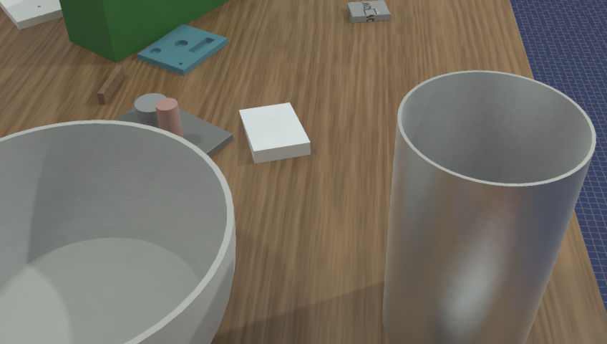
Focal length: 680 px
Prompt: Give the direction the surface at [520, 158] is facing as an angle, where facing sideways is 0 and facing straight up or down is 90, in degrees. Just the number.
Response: 1

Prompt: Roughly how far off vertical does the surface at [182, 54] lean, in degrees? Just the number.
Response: 90

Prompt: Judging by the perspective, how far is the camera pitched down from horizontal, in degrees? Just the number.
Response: 40

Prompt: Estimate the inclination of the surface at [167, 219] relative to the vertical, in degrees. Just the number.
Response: 23

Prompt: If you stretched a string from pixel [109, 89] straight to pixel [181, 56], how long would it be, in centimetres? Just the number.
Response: 10.0

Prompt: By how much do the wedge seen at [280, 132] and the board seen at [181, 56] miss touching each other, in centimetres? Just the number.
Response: 9.9

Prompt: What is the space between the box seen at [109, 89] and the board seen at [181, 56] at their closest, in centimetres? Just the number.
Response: 3.7

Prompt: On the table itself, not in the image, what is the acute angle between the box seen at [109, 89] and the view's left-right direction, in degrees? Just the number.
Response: 81

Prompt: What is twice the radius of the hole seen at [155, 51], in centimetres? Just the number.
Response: 1.4

